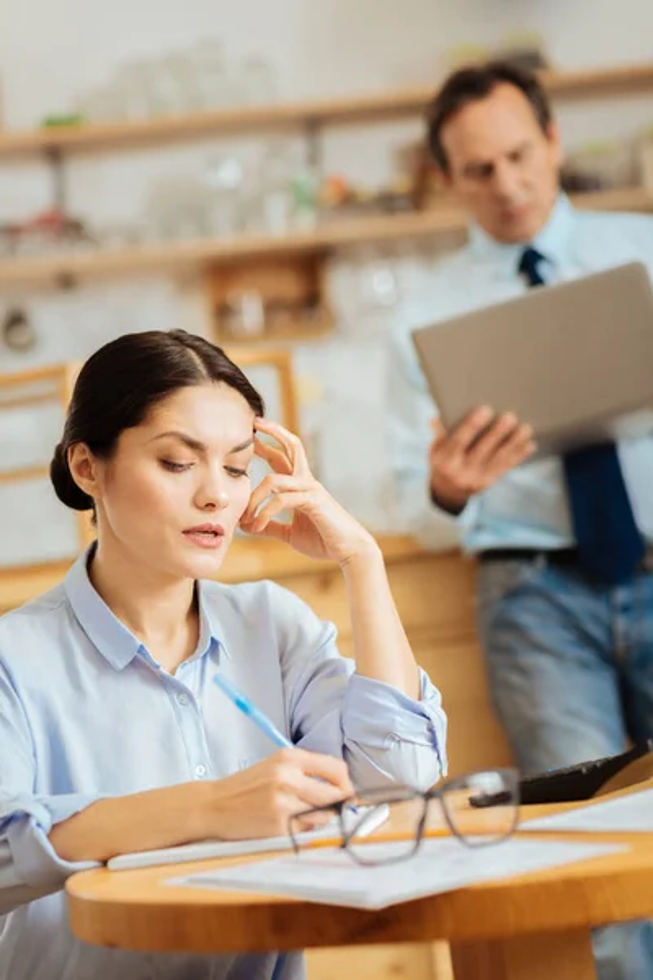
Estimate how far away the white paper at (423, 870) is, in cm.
176.7
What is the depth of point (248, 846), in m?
1.905
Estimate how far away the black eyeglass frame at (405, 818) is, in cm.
179.0
